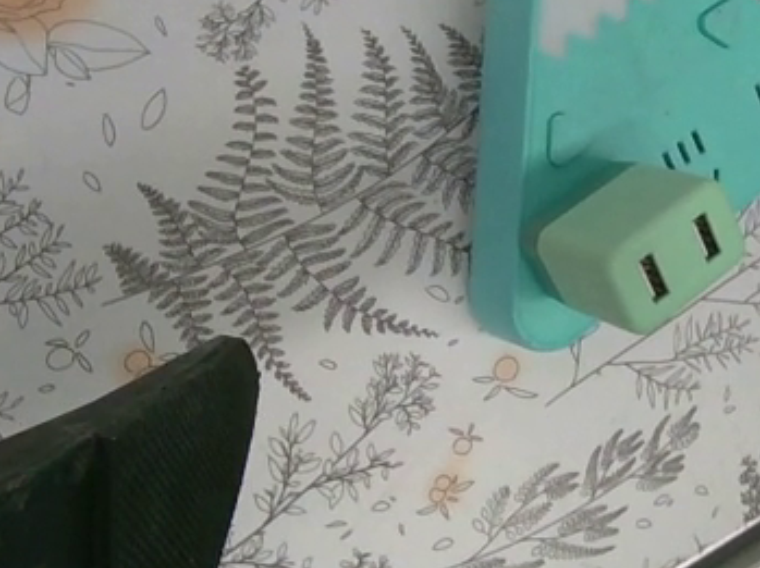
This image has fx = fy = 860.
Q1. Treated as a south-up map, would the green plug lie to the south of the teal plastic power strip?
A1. No.

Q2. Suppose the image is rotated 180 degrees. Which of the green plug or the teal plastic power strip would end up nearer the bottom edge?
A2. The teal plastic power strip.

